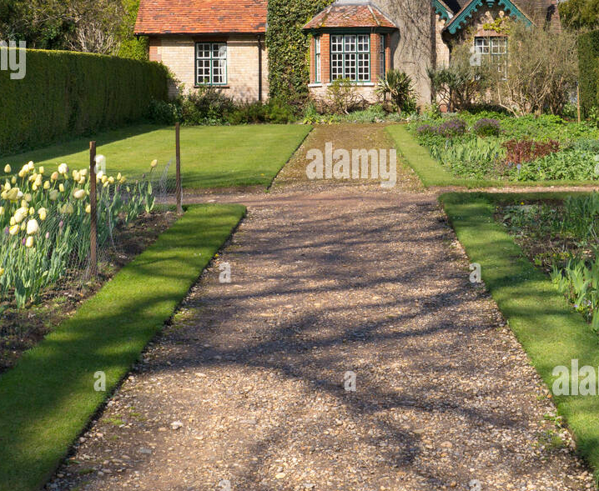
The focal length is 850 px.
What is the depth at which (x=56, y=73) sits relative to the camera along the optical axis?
69.9 ft

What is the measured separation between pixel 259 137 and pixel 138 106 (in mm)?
8563

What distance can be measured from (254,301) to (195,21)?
25.9 m

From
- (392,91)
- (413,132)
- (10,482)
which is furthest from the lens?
(392,91)

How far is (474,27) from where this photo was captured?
3093 centimetres

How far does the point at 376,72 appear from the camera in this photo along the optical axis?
29.2 metres

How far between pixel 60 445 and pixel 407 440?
1.82m

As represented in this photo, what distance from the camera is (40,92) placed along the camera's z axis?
20.3 m

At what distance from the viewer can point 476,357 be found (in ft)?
19.4

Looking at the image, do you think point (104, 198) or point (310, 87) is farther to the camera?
point (310, 87)

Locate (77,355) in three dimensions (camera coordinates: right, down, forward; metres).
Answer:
(-1.49, 0.74, 5.87)

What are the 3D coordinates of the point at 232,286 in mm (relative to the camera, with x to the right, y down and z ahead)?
(-615, 374, 7916)

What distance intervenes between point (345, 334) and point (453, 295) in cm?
144

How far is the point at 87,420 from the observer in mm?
4901

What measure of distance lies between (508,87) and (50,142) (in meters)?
13.1

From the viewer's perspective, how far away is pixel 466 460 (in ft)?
14.2

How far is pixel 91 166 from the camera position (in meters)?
7.91

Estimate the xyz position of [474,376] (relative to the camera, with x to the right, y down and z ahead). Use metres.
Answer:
(1.15, 0.86, 5.55)

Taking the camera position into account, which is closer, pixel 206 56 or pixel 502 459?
pixel 502 459

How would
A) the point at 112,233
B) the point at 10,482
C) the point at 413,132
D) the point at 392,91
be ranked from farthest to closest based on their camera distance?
1. the point at 392,91
2. the point at 413,132
3. the point at 112,233
4. the point at 10,482

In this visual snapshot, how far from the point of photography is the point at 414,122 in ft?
79.4

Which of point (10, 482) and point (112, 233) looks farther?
point (112, 233)

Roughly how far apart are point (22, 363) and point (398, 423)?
2.53 m
